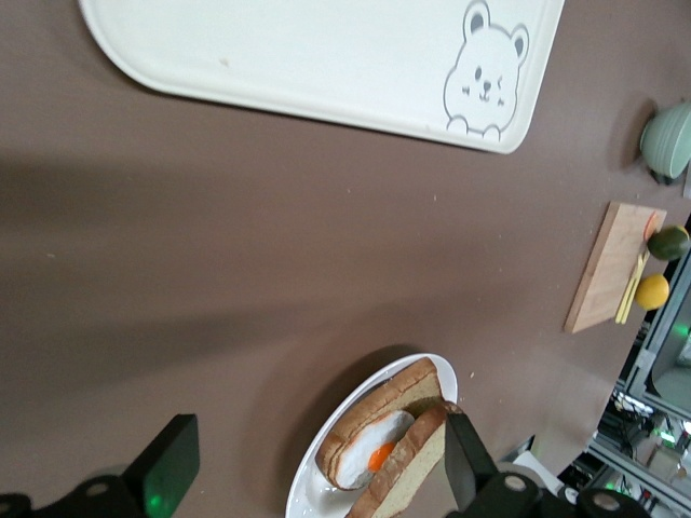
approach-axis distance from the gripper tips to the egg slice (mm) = 202
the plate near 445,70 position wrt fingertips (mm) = 86 right, 199 up, 180 forward
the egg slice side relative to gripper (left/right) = right
